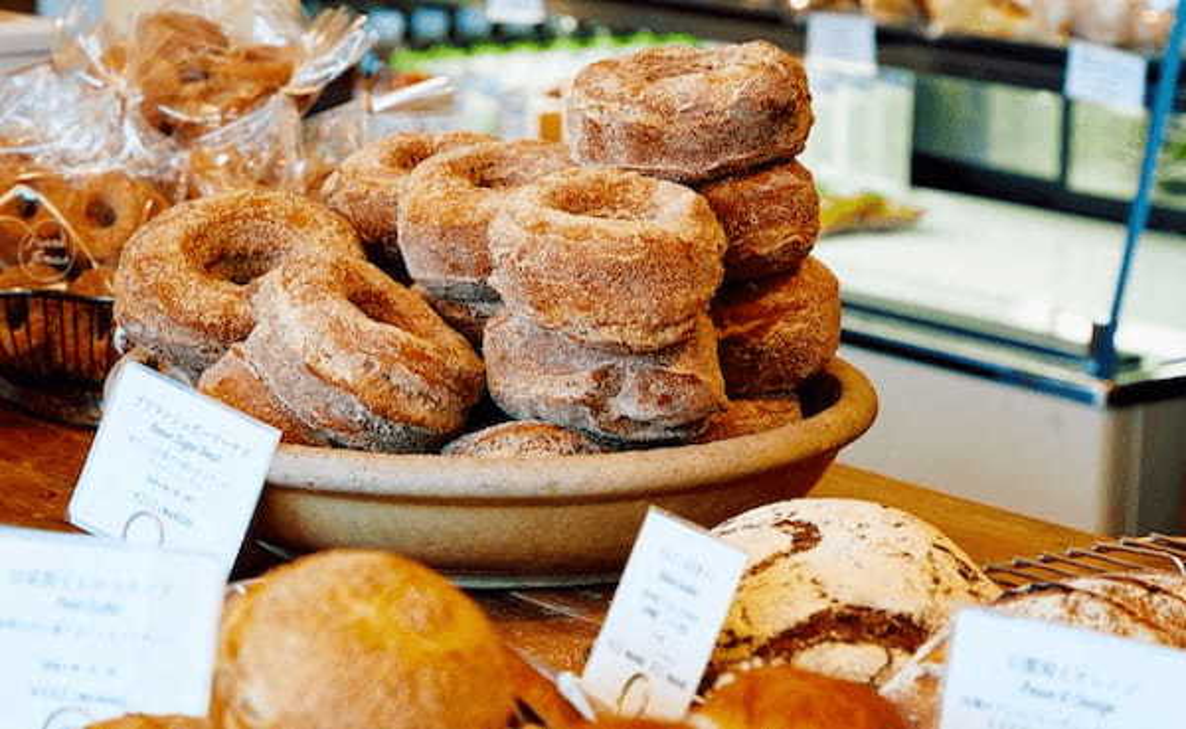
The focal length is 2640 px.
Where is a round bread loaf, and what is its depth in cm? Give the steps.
Position in the image: (841, 587)
Edge pixels: (736, 597), (987, 577)
Size in the image = sqrt((987 - 736)**2 + (597 - 577)**2) = 252 px
Actual size ~ 8.8 cm
Distance = focal length * actual size / size in the image = 2640 * 8.8 / 252 = 92.2 cm
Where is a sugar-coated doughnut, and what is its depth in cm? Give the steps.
Position in the image: (216, 269)
Edge pixels: (119, 324), (323, 206)
Size in the image = sqrt((323 - 119)**2 + (324 - 206)**2) = 236 px
Actual size ~ 9.7 cm
Distance = focal length * actual size / size in the image = 2640 * 9.7 / 236 = 108.5 cm
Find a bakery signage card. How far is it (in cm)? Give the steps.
Position in the image: (172, 469)
Edge pixels: (91, 447), (259, 490)
Size in the image = sqrt((259 - 91)**2 + (490 - 447)**2) = 173 px
Actual size ~ 6.6 cm
Distance = focal length * actual size / size in the image = 2640 * 6.6 / 173 = 100.7 cm
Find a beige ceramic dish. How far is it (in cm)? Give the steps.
Position in the image: (548, 496)
Edge pixels: (263, 532), (868, 425)
Size in the image = sqrt((868 - 263)**2 + (532 - 425)**2) = 614 px
Actual size ~ 23.3 cm
Distance = focal length * actual size / size in the image = 2640 * 23.3 / 614 = 100.2 cm
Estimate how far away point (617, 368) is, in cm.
100.0
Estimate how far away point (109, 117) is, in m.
1.313
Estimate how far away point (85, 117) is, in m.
1.316
